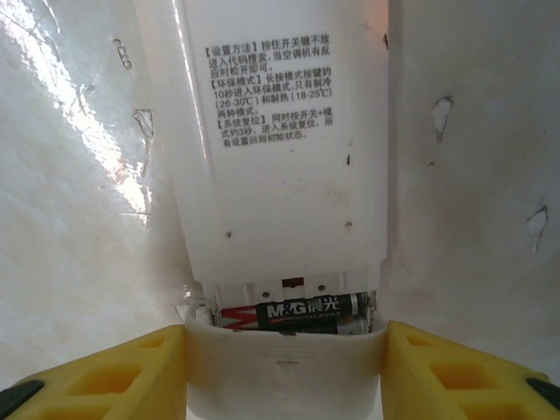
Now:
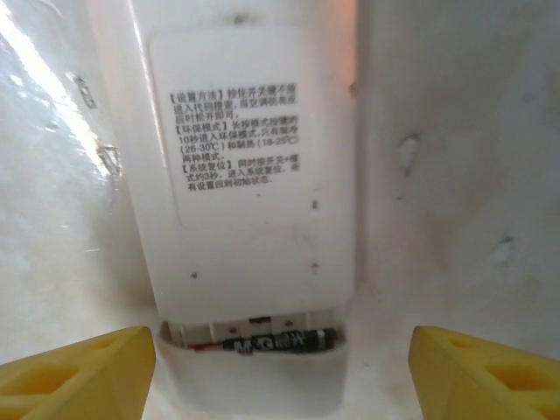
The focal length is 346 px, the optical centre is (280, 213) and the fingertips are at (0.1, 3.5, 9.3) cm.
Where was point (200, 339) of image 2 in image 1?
[234, 303]
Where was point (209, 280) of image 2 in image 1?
[243, 239]
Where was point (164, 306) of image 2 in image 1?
[198, 267]
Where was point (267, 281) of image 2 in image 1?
[300, 240]
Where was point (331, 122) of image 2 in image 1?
[364, 75]
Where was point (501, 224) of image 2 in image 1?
[537, 192]
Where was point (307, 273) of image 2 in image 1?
[341, 232]
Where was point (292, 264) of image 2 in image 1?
[326, 223]
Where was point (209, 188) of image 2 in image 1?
[243, 144]
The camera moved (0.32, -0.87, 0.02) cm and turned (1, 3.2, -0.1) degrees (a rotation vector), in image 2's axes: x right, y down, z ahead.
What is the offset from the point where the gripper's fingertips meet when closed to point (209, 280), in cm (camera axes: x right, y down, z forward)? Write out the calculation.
Match in image 1: (243, 239)
Lens distortion: small
Without the rotation = (243, 239) rotated by (-1, -3.2, 0.1) degrees = (223, 245)
Shift in y = 245 - 280 = -35 px
Pixels from centre = 245 - 213 = 32 px
Depth = (focal length * move down - pixels from centre * move ahead) / shift = (346 * (-0.87) - 32 * 0.02) / (-35) = (-301.02 - 0.64) / (-35) = -301.66 / (-35) = 8.6 cm
Right of the camera = (x - centre x) * depth / focal length = (209 - 280) * 8.6 / 346 = -1.8 cm
Down from the camera = (y - centre y) * depth / focal length = (280 - 213) * 8.6 / 346 = 1.7 cm
From the fingertips = (right, down, depth) - fingertips = (-1.8, 1.7, 8.6) - (0.1, 3.5, 9.3) = (-1.9, -1.8, -0.7) cm
Between the fingers? no
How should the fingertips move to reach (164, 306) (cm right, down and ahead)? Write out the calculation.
Match in image 1: (198, 267)
Lens distortion: small
Without the rotation = (198, 267) rotated by (-1, -3.2, 0.1) degrees = (177, 274)
Shift in y = 274 - 306 = -32 px
Pixels from centre = 274 - 213 = 61 px
Depth = (focal length * move down - pixels from centre * move ahead) / shift = (346 * (-0.87) - 61 * 0.02) / (-32) = (-301.02 - 1.22) / (-32) = -302.24 / (-32) = 9.4 cm
Right of the camera = (x - centre x) * depth / focal length = (164 - 280) * 9.4 / 346 = -3.2 cm
Down from the camera = (y - centre y) * depth / focal length = (306 - 213) * 9.4 / 346 = 2.5 cm
From the fingertips = (right, down, depth) - fingertips = (-3.2, 2.5, 9.4) - (0.1, 3.5, 9.3) = (-3.3, -1.0, 0.1) cm
Between the fingers? maybe
